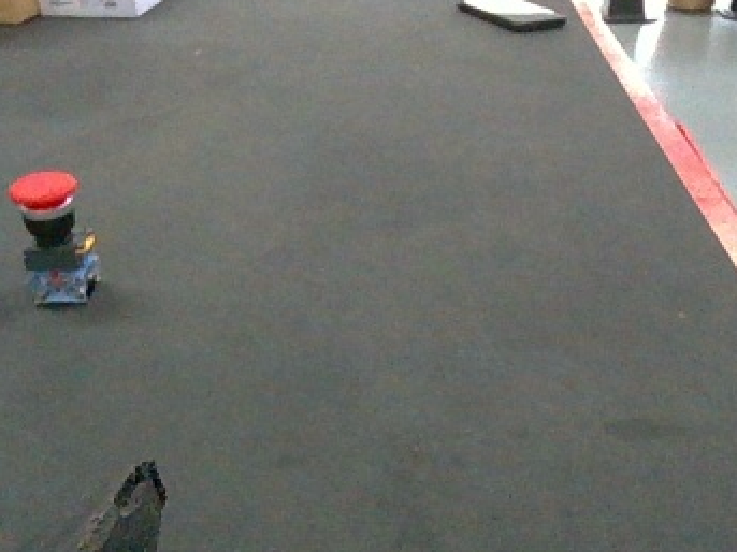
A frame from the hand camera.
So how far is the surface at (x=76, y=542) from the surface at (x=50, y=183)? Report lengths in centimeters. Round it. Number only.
47
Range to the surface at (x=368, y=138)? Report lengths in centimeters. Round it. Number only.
80
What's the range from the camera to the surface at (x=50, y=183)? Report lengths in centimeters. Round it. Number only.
52
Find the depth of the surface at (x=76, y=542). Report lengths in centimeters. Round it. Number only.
8
